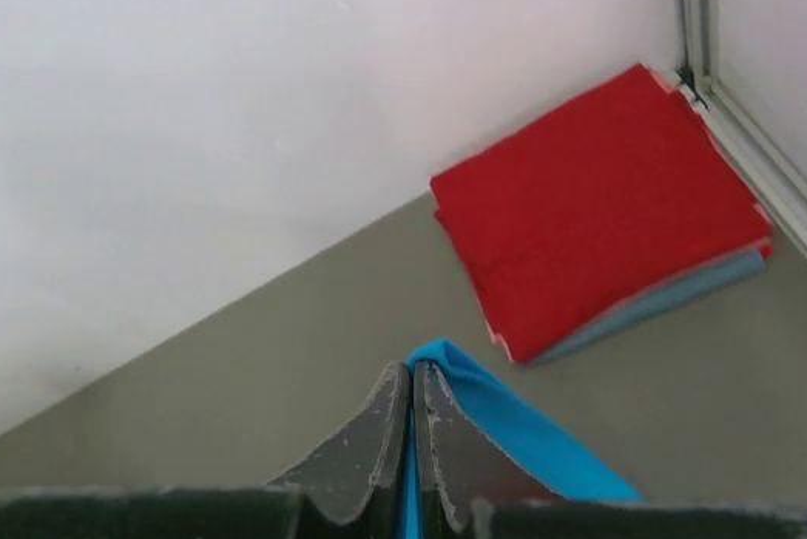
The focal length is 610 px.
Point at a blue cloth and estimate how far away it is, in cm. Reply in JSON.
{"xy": [702, 281], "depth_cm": 51.6}
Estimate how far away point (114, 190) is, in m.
0.593
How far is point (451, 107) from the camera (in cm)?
63.5
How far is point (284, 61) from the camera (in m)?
0.535
